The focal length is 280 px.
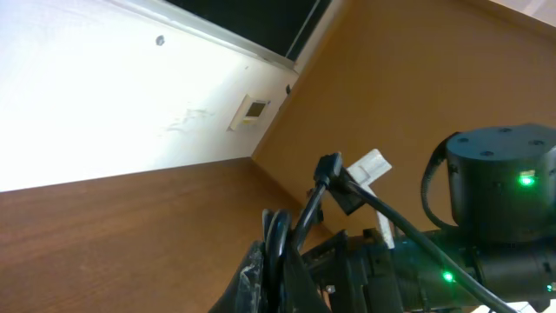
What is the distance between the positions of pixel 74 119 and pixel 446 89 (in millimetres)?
901

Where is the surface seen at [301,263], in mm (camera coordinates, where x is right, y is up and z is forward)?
(6, -29, 76)

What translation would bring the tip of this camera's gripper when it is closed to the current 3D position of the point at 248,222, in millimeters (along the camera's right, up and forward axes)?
(-82, -147, 691)

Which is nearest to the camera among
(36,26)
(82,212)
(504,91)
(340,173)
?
(340,173)

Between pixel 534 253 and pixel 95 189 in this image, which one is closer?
pixel 534 253

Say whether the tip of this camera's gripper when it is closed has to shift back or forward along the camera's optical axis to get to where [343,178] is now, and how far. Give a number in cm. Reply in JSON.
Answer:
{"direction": "forward", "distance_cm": 14.0}

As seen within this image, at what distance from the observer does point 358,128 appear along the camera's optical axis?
0.930m

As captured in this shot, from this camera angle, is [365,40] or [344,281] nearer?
[344,281]

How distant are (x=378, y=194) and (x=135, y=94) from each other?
744mm

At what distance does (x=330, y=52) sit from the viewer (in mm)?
961

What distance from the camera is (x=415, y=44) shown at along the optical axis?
827 millimetres

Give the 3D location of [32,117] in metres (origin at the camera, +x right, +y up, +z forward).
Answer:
(-0.392, 0.063, 0.444)

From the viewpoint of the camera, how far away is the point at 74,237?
48.4 centimetres

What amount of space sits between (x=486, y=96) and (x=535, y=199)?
722 millimetres

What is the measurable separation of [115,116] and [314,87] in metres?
0.653

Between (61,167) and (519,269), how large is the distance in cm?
68.0

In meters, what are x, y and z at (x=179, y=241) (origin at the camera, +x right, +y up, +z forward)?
(-0.213, -0.180, 0.602)

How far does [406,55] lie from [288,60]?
0.385 metres

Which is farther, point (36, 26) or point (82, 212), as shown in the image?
point (82, 212)

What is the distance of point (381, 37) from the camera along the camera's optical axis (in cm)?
87.4

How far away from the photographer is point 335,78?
958 millimetres

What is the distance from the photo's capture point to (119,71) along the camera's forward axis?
50.4 cm

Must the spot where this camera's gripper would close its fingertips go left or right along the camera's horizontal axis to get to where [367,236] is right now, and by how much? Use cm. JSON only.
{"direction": "right", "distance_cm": 6.8}

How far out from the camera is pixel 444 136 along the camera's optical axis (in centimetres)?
80.6

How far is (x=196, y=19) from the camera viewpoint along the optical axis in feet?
1.964

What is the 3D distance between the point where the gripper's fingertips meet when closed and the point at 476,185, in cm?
15.8

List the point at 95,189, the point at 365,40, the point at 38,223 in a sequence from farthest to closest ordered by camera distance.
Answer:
the point at 365,40, the point at 95,189, the point at 38,223
